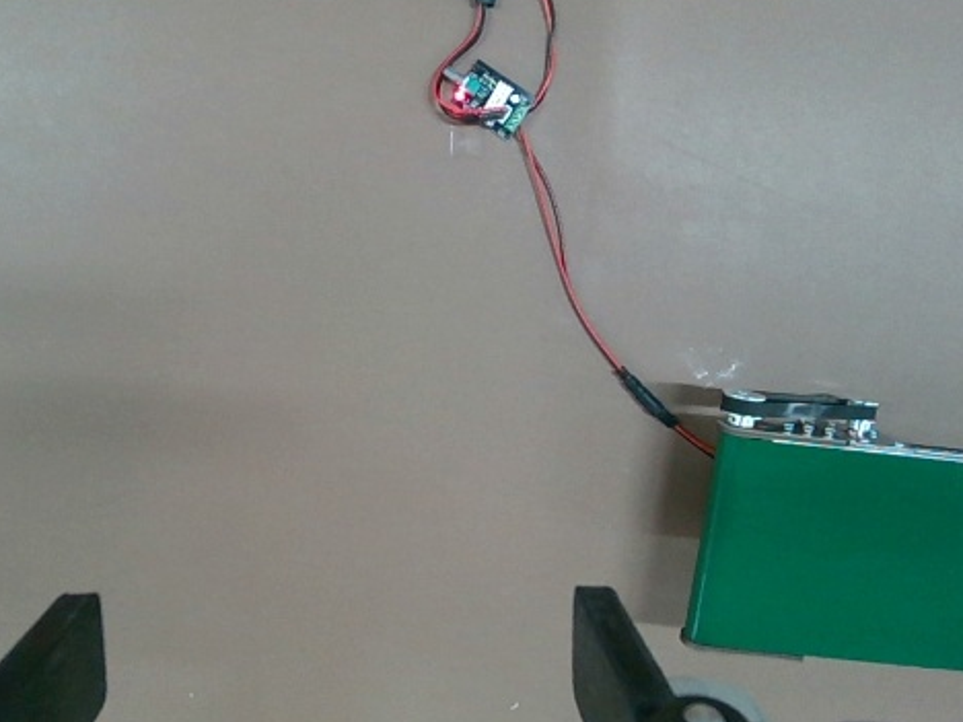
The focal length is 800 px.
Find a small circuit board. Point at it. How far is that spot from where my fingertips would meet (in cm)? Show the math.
Where the fingertips would meet: pixel (343, 608), depth ≈ 16.4 cm
Small circuit board: pixel (484, 91), depth ≈ 55.3 cm
Ahead = object depth - fingertip depth = 55.3 - 16.4 = 38.9 cm
Right of the fingertips ≈ 7.4 cm
Down from the fingertips ≈ -21.2 cm
Straight-line distance = √(ahead² + right² + down²) = √(38.9² + 7.4² + (-21.2)²) = 44.9 cm
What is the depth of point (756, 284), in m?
0.58
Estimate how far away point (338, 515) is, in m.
0.60
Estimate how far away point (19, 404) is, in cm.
58.2
